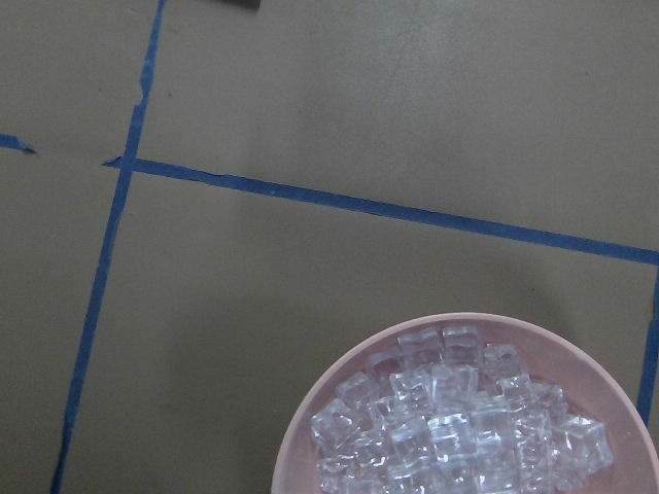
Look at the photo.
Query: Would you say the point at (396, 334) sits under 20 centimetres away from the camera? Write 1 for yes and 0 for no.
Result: 0
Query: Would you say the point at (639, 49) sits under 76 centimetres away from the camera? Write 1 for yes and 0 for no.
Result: 1
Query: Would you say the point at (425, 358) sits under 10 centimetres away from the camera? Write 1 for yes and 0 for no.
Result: 0
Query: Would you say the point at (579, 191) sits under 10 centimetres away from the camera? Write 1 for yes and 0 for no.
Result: 0
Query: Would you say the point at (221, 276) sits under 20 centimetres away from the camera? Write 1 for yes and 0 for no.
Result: 0
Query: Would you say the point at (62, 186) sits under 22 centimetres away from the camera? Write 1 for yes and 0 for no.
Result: 0
